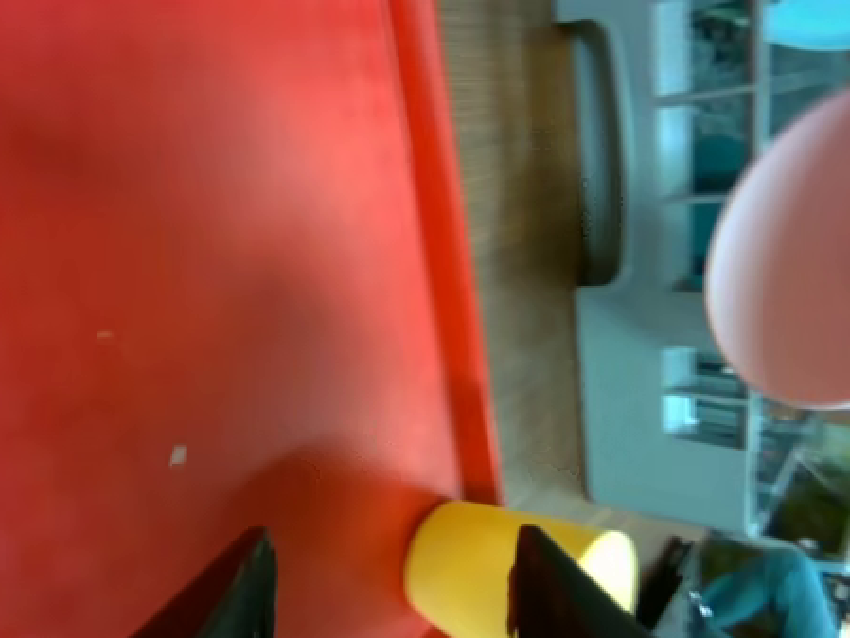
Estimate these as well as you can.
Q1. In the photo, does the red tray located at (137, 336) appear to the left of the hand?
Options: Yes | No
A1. Yes

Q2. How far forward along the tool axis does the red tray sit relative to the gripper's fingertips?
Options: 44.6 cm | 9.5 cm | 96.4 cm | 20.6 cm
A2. 9.5 cm

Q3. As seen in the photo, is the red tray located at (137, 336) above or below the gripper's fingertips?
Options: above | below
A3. above

